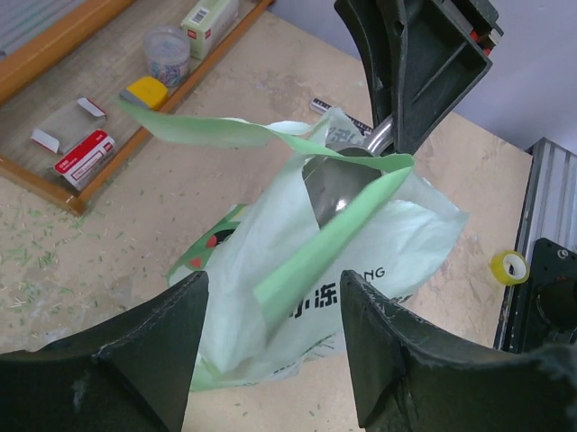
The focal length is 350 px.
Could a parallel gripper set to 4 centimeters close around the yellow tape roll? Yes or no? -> No.
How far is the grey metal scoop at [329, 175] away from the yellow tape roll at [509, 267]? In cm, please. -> 43.5 centimeters.
